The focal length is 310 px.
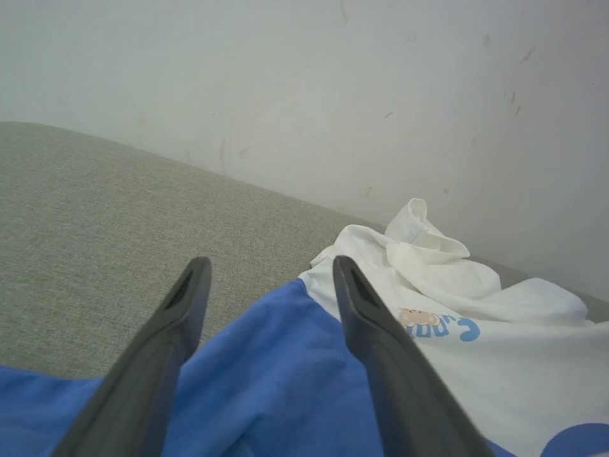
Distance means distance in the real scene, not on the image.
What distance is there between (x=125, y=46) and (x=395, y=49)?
39.0 cm

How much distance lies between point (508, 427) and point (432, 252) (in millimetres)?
145

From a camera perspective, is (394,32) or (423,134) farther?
(423,134)

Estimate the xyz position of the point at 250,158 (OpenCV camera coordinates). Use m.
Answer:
(-0.092, -0.118, 0.527)

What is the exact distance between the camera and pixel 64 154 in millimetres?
317

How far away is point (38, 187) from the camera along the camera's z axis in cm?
25.3

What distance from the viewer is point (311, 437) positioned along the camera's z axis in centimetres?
15.3

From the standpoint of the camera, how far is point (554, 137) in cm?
49.4

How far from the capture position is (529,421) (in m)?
0.211

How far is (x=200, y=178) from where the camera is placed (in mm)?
365

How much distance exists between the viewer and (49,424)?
11.7cm

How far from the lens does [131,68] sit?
0.452 metres

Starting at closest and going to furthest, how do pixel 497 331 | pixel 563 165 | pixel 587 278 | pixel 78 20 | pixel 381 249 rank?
pixel 497 331, pixel 381 249, pixel 78 20, pixel 563 165, pixel 587 278

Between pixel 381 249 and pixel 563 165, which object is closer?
pixel 381 249

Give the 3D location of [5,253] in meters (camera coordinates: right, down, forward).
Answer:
(-0.193, 0.017, 0.187)

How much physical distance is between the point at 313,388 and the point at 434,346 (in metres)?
0.096

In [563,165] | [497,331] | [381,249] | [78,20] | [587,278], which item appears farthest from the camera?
[587,278]

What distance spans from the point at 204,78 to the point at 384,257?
37.3 cm

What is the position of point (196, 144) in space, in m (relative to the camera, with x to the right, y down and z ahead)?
(-0.181, -0.141, 0.515)

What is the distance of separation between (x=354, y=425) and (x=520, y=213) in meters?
0.548

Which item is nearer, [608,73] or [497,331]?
[497,331]

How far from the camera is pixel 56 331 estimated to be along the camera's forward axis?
15.9 cm

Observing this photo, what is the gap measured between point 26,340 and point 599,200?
76.9cm
